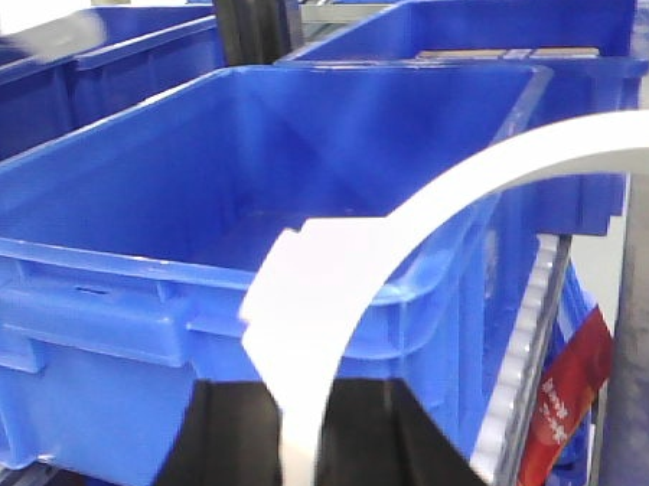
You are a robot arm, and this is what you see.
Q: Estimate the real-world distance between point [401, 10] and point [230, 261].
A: 54.0 centimeters.
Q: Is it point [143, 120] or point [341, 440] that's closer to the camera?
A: Point [341, 440].
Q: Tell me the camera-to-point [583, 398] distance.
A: 92.4 centimeters.
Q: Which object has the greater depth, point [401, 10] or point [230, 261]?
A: Point [401, 10].
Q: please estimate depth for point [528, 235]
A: 65.0 centimeters.
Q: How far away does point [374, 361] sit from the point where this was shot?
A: 31.3 centimeters.
